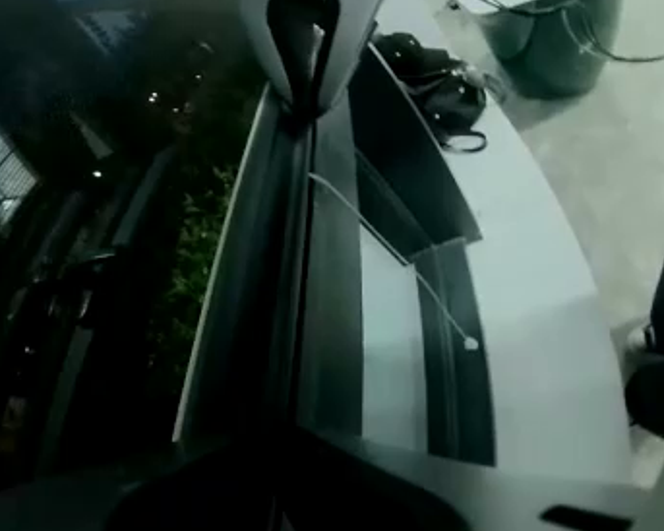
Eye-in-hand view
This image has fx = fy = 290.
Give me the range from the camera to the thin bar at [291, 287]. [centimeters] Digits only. 13.3
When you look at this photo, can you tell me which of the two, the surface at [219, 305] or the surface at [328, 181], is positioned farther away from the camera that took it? surface at [328, 181]
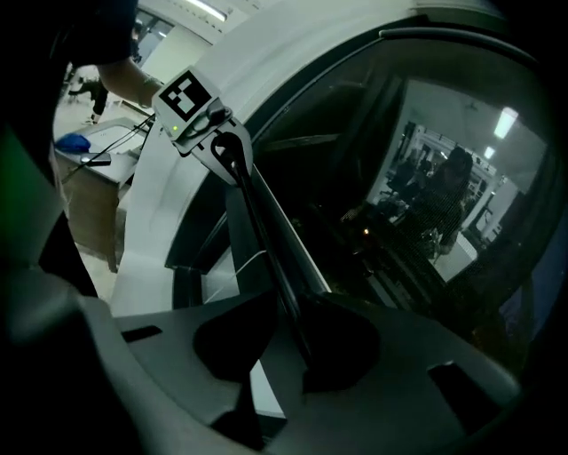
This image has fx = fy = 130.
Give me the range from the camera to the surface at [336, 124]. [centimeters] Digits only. 38.9
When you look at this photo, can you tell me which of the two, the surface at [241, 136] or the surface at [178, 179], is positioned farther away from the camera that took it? surface at [178, 179]
